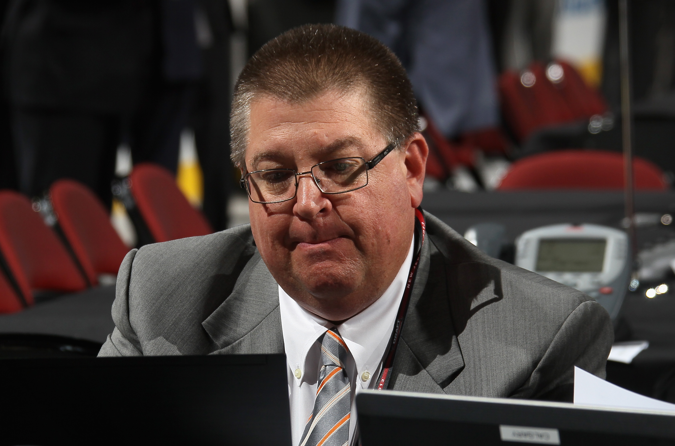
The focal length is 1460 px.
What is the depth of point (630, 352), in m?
2.912
